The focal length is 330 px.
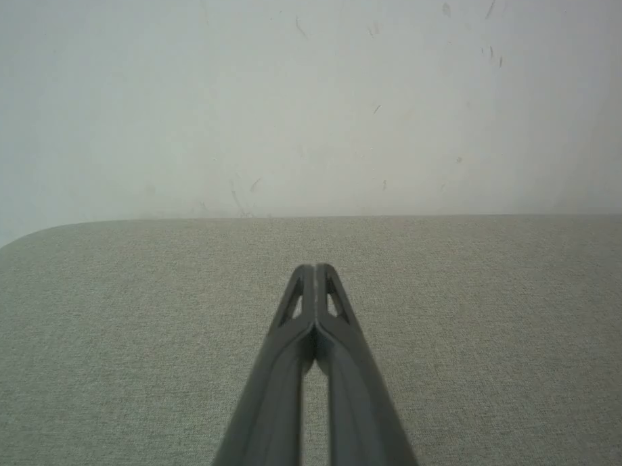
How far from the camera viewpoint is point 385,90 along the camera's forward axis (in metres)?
0.504

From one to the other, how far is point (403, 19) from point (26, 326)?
1.831ft

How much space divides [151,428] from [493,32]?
23.72 inches

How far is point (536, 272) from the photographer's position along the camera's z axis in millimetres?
337

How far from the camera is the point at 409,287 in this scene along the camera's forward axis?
318mm

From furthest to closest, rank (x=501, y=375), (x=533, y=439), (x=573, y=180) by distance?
(x=573, y=180) > (x=501, y=375) > (x=533, y=439)

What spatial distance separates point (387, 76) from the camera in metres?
0.493

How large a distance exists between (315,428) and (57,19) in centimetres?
59.5

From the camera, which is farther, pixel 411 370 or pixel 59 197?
pixel 59 197

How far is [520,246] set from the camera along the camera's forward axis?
0.383m

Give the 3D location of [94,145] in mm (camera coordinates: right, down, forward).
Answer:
(-353, -143, 555)

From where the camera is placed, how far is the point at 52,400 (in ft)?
0.772

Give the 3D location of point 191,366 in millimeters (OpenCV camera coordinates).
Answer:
(-87, 98, 251)

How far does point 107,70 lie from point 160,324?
411mm

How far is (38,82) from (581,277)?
759 millimetres

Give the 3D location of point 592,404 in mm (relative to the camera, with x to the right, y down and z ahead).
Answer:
(193, 118, 216)

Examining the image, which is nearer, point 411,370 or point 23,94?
point 411,370

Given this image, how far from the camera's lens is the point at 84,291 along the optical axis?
0.335 m

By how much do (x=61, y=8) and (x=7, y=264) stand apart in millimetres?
345

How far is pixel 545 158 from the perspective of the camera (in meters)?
0.566

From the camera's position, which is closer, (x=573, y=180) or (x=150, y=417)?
(x=150, y=417)

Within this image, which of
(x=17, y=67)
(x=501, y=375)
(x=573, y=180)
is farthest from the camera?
(x=573, y=180)

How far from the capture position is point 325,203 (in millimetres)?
614
